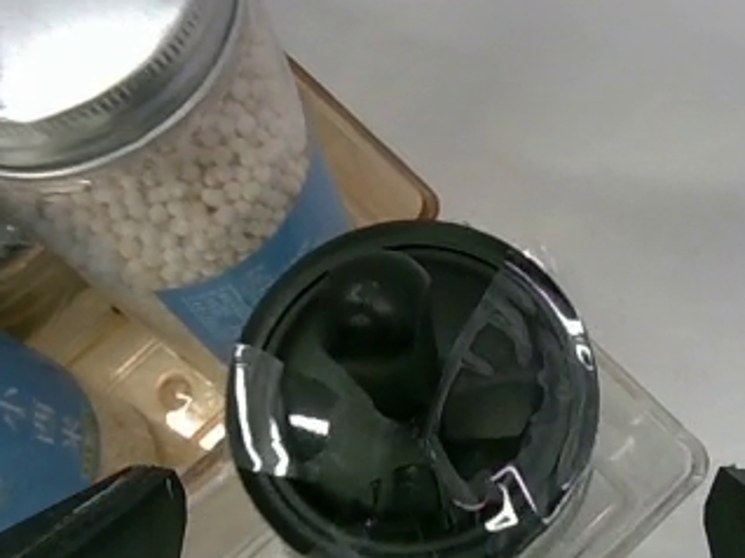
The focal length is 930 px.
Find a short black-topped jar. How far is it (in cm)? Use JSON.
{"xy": [413, 376], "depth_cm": 12.9}
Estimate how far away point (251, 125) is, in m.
0.155
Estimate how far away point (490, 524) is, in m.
0.141
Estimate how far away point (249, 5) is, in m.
0.143
